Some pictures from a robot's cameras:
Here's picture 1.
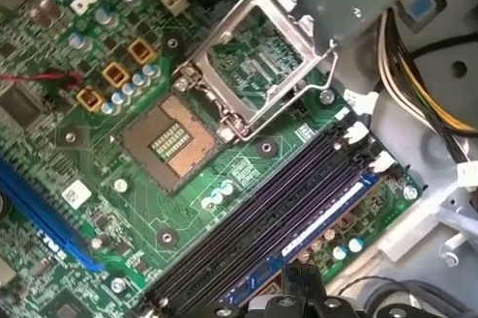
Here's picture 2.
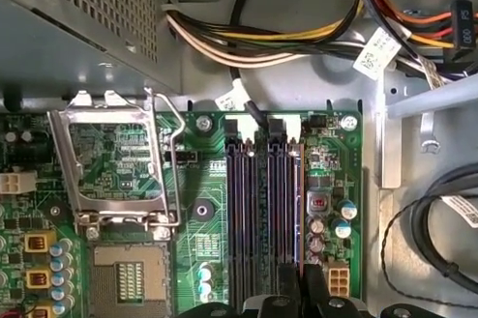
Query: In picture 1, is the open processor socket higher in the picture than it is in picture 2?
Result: Yes
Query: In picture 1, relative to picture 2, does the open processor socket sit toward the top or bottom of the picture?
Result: Top
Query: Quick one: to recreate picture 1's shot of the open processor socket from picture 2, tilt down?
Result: Yes
